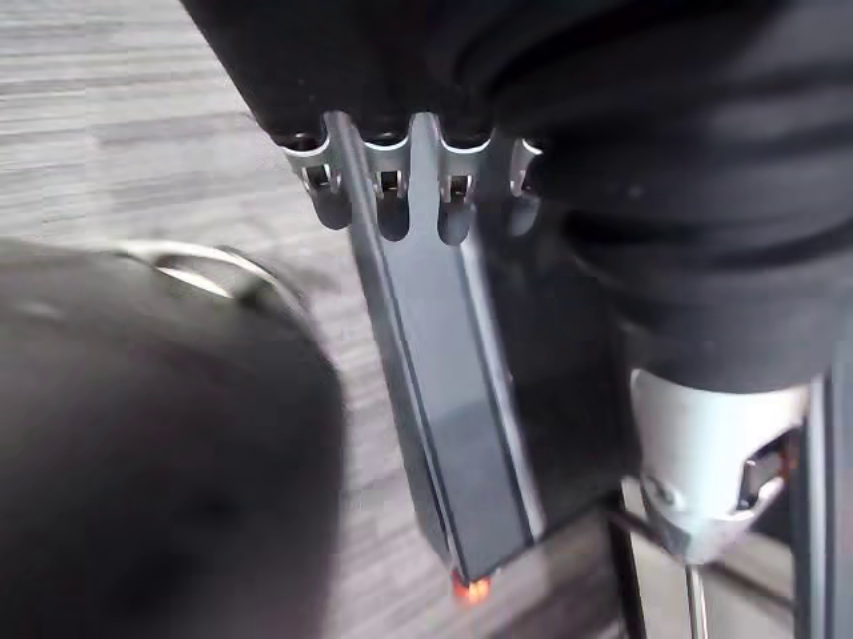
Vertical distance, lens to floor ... 0.605 m.
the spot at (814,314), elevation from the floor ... 0.568 m.
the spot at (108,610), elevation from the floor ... 0.491 m.
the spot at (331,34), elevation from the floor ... 0.539 m.
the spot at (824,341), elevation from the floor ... 0.567 m.
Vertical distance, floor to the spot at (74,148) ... 0.000 m.
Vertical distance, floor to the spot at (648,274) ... 0.555 m.
